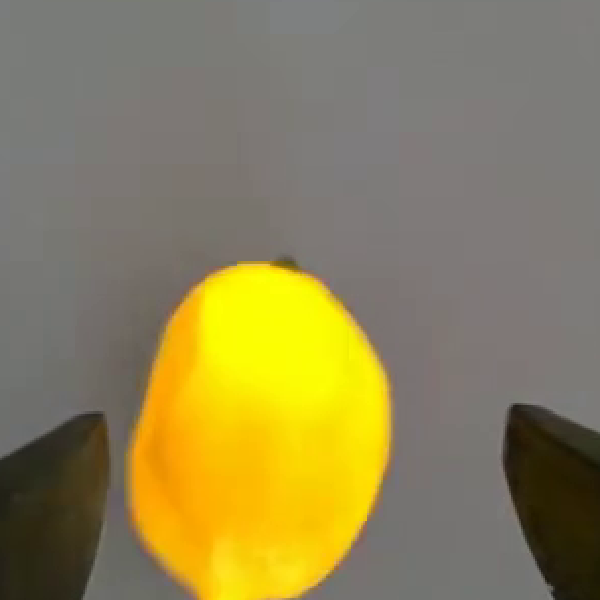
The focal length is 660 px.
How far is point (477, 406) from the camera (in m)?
0.173
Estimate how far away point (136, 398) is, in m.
0.157
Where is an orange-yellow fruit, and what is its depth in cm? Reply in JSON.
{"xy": [262, 434], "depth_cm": 11.6}
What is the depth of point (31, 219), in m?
0.153
